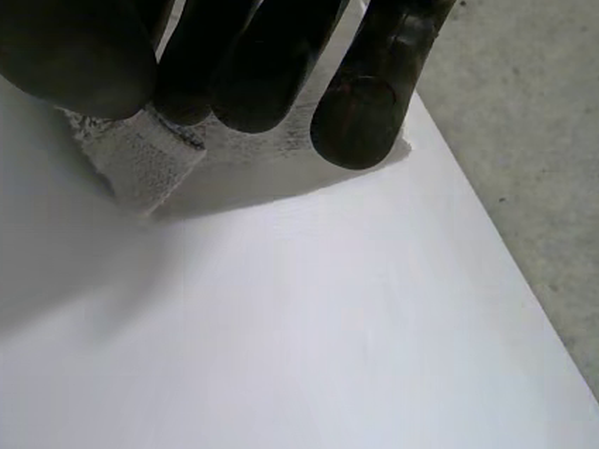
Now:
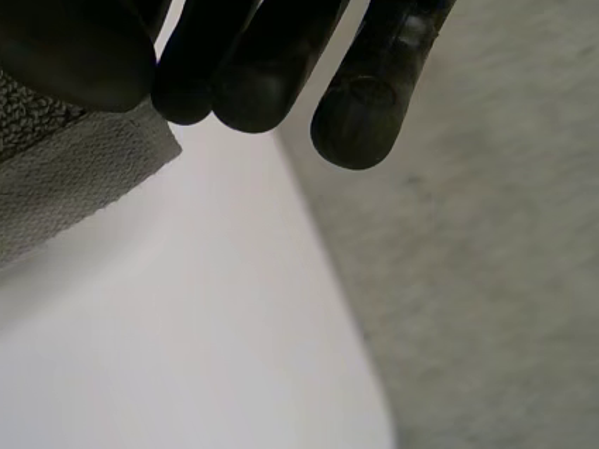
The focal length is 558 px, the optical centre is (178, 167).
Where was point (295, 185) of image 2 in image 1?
[473, 190]
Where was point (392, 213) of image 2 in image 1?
[587, 210]
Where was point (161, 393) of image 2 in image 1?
[429, 379]
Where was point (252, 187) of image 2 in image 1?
[442, 191]
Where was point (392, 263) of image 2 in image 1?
[592, 261]
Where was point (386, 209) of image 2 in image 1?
[580, 206]
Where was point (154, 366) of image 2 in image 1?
[418, 354]
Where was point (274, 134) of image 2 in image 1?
[445, 142]
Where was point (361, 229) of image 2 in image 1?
[552, 229]
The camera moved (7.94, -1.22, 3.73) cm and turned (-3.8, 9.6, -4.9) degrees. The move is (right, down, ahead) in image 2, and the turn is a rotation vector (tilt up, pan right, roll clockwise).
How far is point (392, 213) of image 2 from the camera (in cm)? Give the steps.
Same point in image 1: (587, 210)
Lens distortion: too large to triangulate
Depth ≈ 52.6 cm
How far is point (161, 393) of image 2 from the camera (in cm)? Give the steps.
Same point in image 1: (429, 379)
Lens distortion: small
With the camera's turn undone = (429, 379) rotated by (3.8, -9.6, 4.9) degrees = (304, 343)
Parallax in x = 304 - 161 = 143 px
Pixels from centre = 304 - 178 = 126 px
Depth = (focal length · move right - pixels from centre · move ahead) / parallax = (558 · 7.94 - 126 · 3.73) / 143 = (4430.52 - 469.98) / 143 = 3960.54 / 143 = 27.7 cm
